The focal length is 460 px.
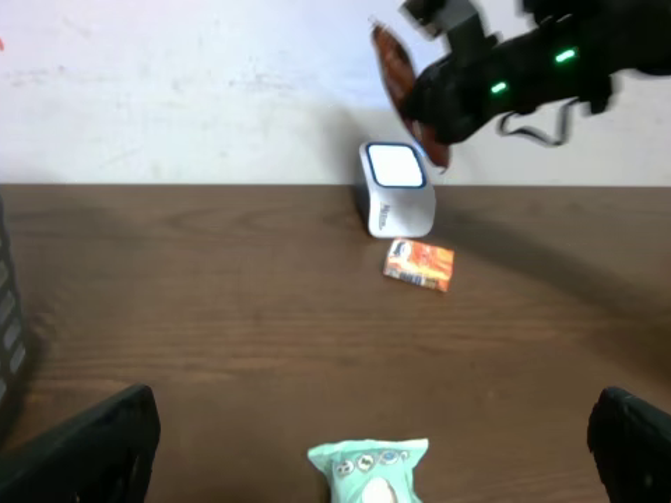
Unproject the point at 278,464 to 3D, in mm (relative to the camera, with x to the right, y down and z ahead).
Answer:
(-40, 155, 332)

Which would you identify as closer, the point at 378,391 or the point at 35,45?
the point at 378,391

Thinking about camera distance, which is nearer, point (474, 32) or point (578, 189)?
point (474, 32)

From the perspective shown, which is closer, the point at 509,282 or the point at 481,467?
the point at 481,467

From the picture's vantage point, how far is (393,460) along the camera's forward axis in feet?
1.037

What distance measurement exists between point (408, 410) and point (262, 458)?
4.91 inches

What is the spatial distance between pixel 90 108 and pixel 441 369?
52.3 centimetres

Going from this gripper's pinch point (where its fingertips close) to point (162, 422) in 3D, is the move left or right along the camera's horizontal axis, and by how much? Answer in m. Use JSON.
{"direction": "left", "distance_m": 0.136}

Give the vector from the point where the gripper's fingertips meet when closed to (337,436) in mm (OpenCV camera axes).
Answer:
(-4, 111, 259)

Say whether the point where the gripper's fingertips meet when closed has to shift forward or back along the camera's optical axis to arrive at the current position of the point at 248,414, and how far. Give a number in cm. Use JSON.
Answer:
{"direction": "forward", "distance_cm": 26.8}

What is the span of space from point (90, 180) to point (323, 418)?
47.9 cm

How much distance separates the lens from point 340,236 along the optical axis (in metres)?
0.585

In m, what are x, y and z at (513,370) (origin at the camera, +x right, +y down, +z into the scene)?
(0.172, 0.115, 0.423)

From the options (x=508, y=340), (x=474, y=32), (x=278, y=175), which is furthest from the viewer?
(x=278, y=175)

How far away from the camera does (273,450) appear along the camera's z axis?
0.340 metres

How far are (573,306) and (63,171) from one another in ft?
2.200

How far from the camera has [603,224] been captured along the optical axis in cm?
69.3

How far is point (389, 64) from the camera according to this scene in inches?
16.83

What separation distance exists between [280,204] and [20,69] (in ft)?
1.099

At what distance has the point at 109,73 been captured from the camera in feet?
1.861

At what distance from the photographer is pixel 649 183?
2.698ft

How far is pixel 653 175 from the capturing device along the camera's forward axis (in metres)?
0.810

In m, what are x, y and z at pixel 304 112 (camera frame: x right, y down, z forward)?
(-0.042, -0.192, 0.633)

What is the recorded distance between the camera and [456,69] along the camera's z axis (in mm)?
378

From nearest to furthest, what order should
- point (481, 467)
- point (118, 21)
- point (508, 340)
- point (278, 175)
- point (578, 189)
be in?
1. point (481, 467)
2. point (508, 340)
3. point (118, 21)
4. point (278, 175)
5. point (578, 189)

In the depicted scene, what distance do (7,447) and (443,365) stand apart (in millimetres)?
342

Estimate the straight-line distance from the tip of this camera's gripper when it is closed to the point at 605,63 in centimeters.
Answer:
30.0
